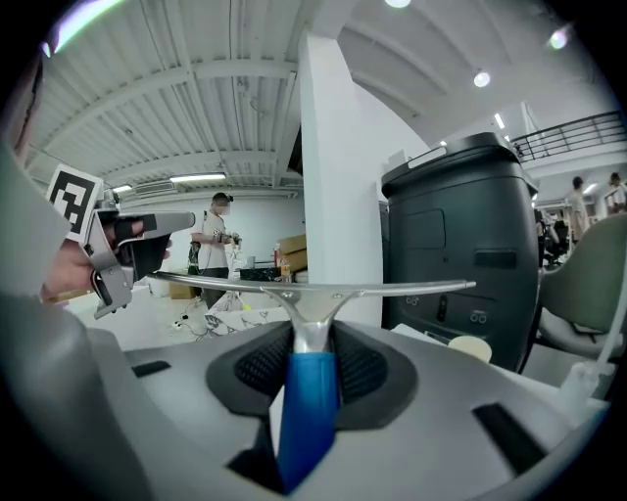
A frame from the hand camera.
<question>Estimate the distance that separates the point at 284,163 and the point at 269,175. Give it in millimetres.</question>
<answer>861mm</answer>
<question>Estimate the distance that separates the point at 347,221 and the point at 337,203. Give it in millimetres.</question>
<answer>70mm</answer>
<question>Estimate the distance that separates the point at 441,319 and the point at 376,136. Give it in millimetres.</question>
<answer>2309mm</answer>
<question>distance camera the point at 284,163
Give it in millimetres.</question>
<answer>2534mm</answer>
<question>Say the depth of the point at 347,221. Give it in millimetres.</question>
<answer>485mm</answer>
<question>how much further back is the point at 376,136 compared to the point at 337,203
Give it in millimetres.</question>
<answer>1230mm</answer>
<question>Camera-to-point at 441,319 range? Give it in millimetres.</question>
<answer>353mm</answer>
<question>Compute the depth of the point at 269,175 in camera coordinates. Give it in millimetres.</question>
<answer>3229mm</answer>
